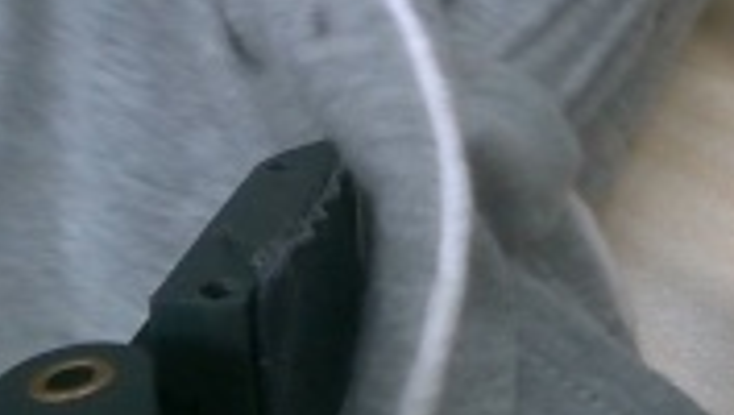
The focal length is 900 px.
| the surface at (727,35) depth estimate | 14.1 cm |
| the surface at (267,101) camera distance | 11.4 cm |
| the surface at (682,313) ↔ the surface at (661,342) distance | 0.5 cm |
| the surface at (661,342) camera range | 12.5 cm |
